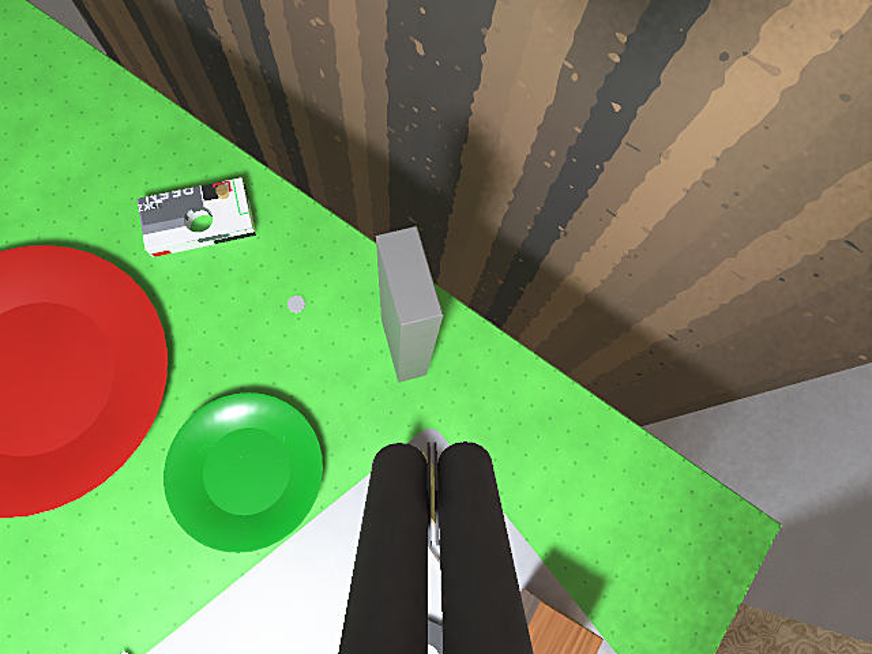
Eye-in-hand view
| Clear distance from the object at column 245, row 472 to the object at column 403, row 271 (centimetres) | 9 |
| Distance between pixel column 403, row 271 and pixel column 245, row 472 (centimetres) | 29 |
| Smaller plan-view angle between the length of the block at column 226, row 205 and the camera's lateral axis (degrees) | 15 |
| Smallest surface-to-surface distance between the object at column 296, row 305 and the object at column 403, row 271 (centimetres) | 8 |
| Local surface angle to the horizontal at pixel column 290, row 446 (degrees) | 26 |
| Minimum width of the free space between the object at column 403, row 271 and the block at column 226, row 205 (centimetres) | 16 |
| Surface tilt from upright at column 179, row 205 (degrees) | 90 |
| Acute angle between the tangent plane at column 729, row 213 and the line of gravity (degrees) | 0 |
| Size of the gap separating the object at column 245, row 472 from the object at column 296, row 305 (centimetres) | 9 |
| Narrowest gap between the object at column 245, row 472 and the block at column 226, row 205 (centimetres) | 16 |
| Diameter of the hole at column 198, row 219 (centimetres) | 3 |
